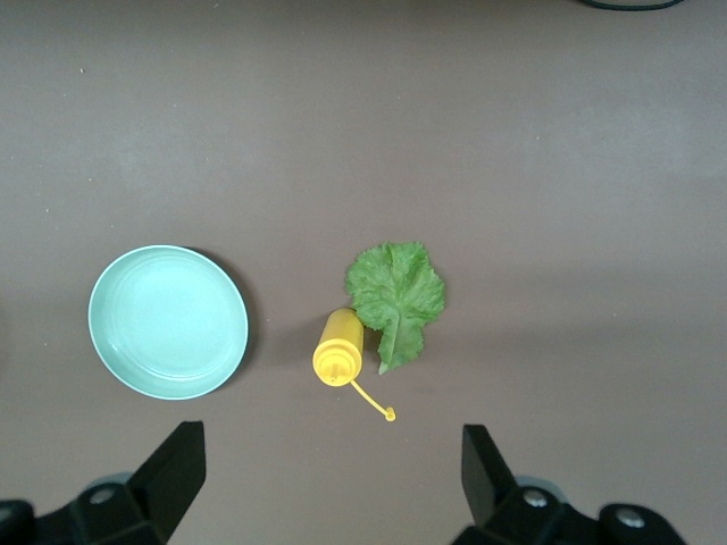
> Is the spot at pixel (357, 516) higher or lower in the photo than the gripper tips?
Lower
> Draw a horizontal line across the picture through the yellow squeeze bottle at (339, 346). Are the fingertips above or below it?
Below
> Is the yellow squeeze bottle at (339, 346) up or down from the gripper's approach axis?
Down
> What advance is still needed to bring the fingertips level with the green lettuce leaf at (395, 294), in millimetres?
Roughly 379 mm
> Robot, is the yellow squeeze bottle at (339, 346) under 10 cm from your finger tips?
No
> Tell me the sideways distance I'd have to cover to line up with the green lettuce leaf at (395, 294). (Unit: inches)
Right 2.0 in
